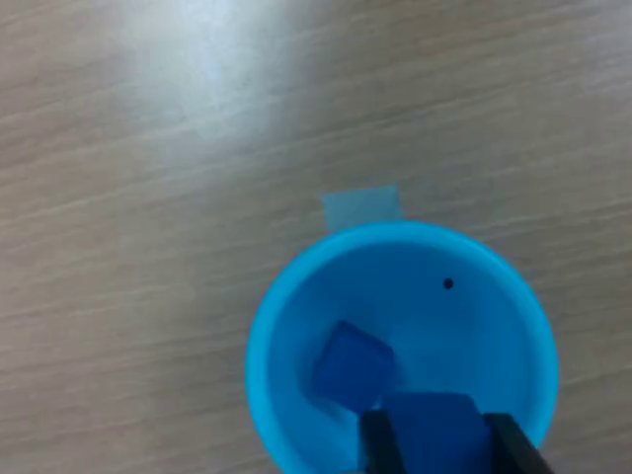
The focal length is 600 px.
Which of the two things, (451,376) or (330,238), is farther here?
(451,376)

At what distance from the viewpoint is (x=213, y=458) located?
0.277 m

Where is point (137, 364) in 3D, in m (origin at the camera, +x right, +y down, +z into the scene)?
(-0.080, 0.057, 0.275)

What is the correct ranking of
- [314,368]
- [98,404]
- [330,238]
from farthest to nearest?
1. [98,404]
2. [314,368]
3. [330,238]

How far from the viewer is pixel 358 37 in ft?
0.852

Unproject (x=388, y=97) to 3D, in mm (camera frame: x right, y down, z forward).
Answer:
(32, -61, 261)

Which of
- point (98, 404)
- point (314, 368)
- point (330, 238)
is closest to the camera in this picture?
point (330, 238)

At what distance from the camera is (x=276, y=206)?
26.7cm

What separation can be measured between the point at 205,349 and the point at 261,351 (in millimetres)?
84

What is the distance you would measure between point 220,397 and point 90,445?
0.210 feet

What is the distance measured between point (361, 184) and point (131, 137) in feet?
0.338

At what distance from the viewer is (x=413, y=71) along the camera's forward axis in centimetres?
26.0

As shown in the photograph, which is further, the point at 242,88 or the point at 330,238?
the point at 242,88

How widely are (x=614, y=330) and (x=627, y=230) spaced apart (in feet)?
0.144

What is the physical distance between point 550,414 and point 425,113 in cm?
13.2

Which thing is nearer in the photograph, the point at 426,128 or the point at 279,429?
the point at 279,429

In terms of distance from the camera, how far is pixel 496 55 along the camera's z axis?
258 millimetres

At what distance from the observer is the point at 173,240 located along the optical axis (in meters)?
0.270

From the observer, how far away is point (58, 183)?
26.9cm

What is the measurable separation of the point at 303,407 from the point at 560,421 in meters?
0.119

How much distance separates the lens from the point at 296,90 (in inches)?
10.33

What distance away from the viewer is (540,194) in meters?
0.262

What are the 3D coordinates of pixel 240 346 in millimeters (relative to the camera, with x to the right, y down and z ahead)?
(-34, 48, 273)
